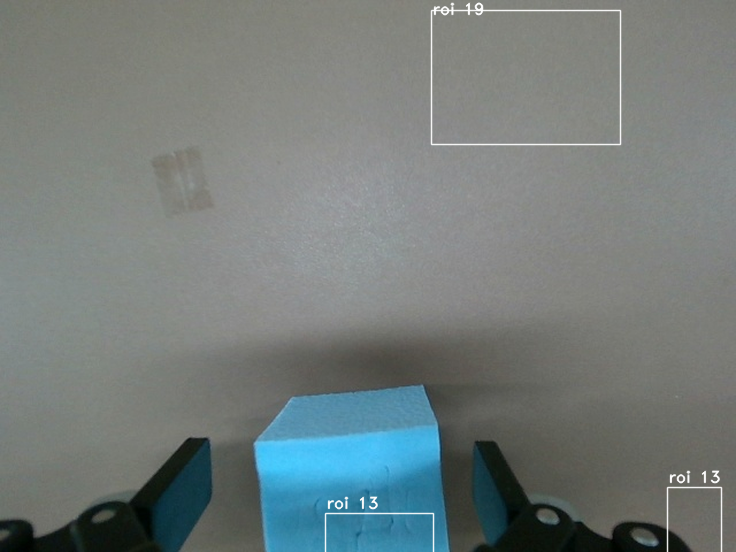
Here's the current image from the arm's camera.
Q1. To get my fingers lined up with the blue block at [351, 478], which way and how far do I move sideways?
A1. 4 millimetres right

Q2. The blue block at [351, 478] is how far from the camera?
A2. 130 millimetres

